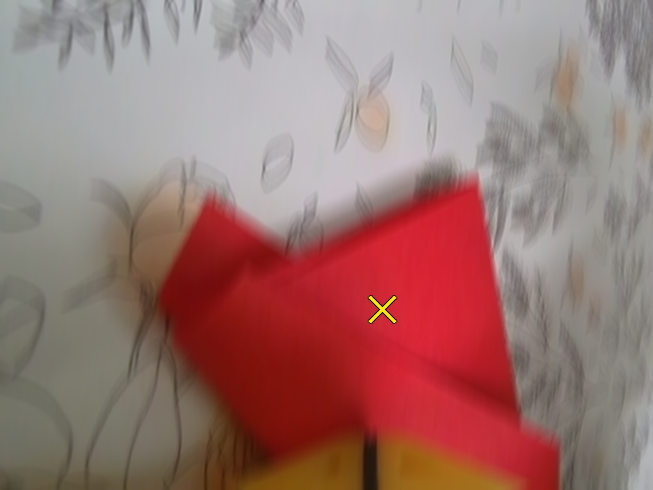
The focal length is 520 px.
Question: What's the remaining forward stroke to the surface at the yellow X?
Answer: 1.5 centimeters.

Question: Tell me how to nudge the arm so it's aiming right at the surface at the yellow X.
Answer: Jog 0.2 centimeters right and 2.3 centimeters up.

